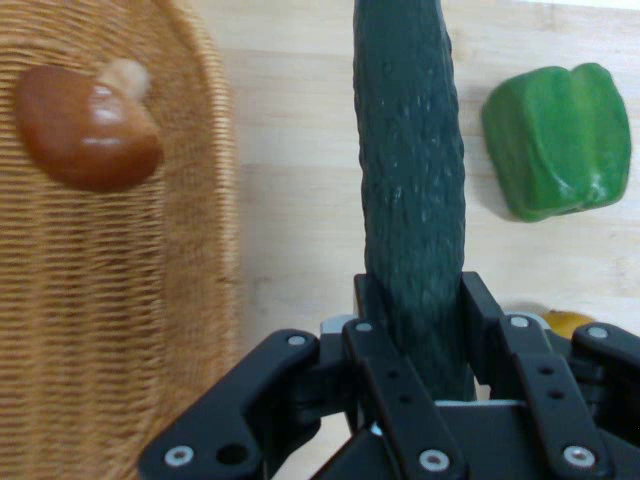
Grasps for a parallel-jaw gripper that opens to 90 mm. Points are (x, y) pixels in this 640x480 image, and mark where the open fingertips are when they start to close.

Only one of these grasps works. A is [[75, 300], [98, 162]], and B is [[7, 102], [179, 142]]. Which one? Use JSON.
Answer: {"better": "B", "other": "finger_hits_object"}

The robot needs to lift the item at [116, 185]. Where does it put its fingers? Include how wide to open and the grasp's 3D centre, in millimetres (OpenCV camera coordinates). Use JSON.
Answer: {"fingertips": [[79, 206], [101, 74]], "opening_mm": 71, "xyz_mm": [-117, -51, 311]}

